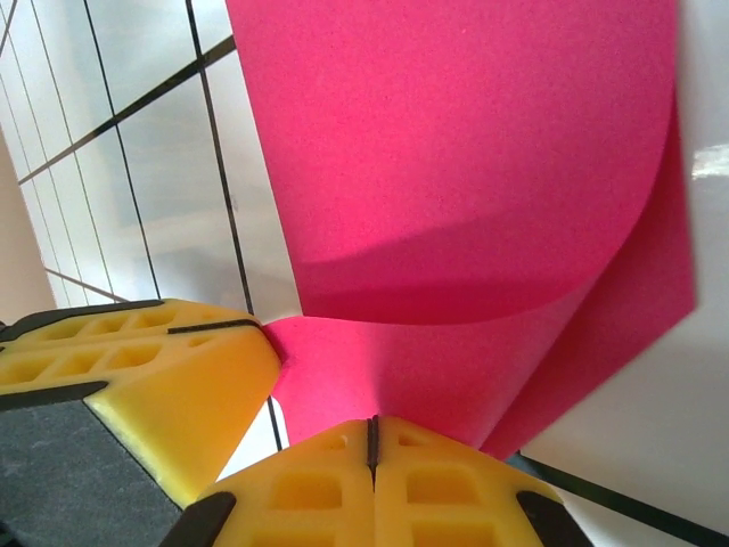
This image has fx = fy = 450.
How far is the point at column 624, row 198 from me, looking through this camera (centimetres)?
I'd say 6.3 centimetres.
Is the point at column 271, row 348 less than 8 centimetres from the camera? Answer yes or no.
no
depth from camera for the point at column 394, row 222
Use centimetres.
9.6 centimetres, roughly.
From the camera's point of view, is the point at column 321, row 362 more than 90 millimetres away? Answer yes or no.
yes
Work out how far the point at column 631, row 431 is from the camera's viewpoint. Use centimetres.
It's 7.2 centimetres away.
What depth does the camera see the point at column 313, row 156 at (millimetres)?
The depth is 111 millimetres.
